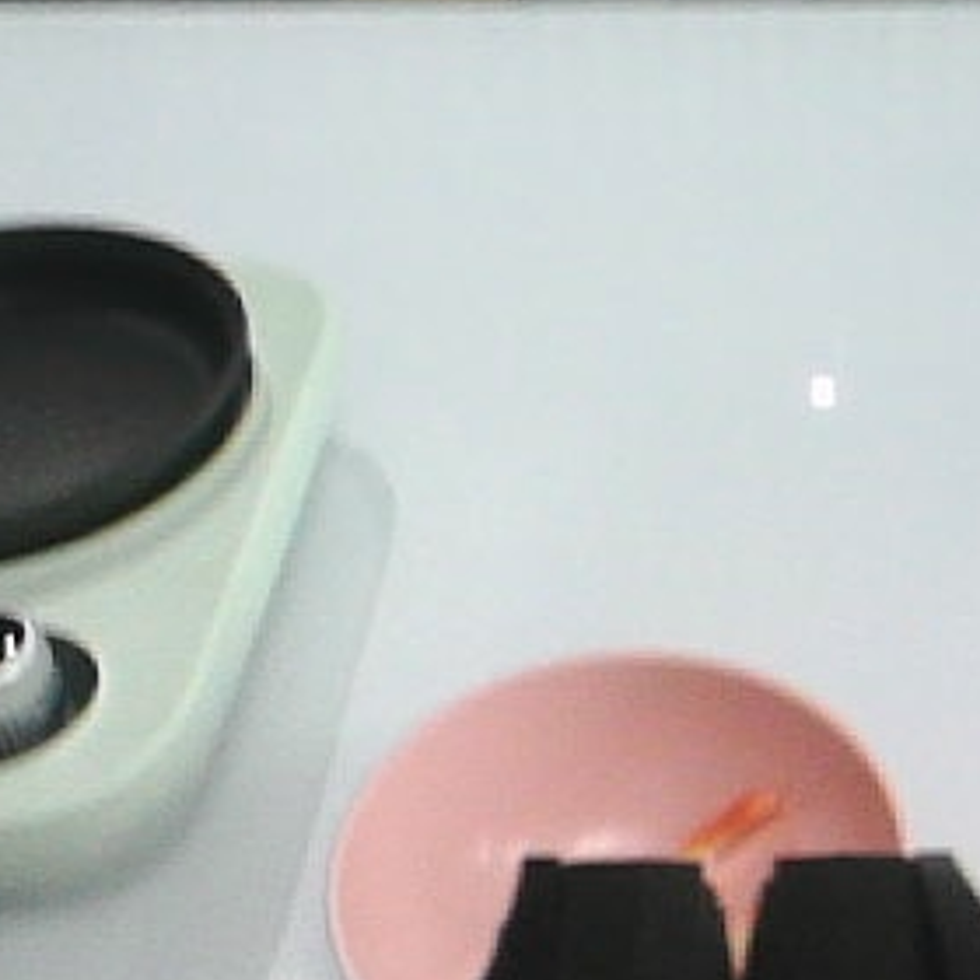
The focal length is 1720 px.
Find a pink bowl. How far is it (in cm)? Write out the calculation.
Position in the image: (621, 754)
Edges: (331, 918), (850, 738)
Span in the image = sqrt((850 - 331)^2 + (918 - 738)^2) = 549 px
Real span: about 13.3 cm
Distance = focal length * real span / span in the image = 1720 * 13.3 / 549 = 41.7 cm
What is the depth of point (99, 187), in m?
0.752
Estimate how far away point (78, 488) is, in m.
0.484
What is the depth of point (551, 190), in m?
0.747
